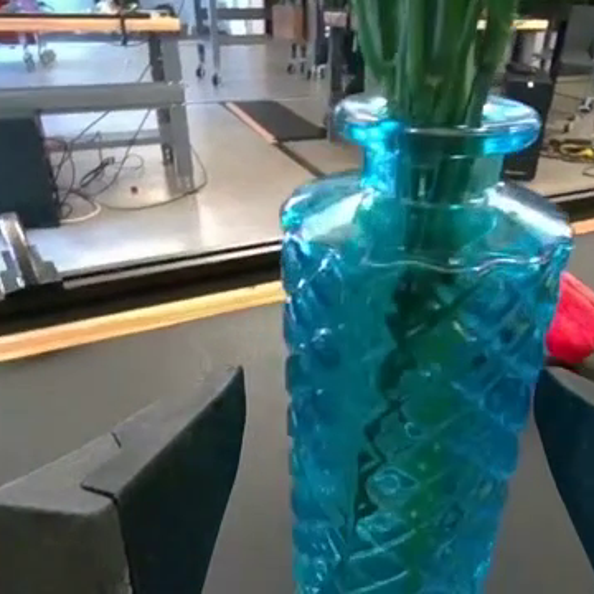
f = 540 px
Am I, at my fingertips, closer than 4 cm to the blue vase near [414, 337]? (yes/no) Yes
